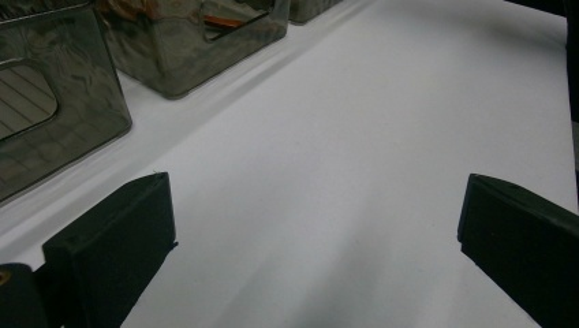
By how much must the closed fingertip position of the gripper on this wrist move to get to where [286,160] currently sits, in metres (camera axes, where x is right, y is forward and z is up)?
(-0.012, 0.076, 0.010)

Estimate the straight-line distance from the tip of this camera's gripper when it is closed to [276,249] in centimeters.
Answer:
5.3

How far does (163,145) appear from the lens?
0.611 feet

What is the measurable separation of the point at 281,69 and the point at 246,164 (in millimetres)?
114

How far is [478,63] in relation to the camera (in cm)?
30.8

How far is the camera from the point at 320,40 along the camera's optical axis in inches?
11.88

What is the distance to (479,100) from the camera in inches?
10.34

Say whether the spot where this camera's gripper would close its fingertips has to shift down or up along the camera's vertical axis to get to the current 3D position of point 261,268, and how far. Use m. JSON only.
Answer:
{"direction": "down", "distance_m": 0.043}

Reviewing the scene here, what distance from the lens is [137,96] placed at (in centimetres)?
21.3

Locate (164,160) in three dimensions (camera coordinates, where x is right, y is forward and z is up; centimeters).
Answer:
(-7.6, 17.9, 0.2)

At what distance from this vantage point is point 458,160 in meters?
0.209

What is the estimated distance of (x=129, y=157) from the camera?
177 mm

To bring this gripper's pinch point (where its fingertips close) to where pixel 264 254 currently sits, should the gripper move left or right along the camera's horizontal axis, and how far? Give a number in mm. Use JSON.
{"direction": "left", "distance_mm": 22}

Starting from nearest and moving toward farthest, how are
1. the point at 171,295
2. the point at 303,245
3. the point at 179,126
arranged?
the point at 171,295, the point at 303,245, the point at 179,126

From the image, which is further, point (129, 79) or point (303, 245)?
point (129, 79)

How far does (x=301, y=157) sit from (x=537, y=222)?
0.139 metres

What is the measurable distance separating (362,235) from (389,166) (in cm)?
5.9

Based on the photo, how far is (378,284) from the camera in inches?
5.65

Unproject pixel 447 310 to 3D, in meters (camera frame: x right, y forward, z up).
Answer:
(0.075, 0.139, -0.069)

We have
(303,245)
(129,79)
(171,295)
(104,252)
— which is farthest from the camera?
(129,79)

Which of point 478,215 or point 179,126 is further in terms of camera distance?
point 179,126

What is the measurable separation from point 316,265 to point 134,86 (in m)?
0.182

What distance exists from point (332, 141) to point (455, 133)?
10.1 cm

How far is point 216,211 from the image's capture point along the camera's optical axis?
0.525ft

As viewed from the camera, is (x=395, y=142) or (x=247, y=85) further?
(x=247, y=85)

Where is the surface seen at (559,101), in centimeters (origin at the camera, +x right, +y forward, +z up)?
(25.3, 27.6, 5.8)
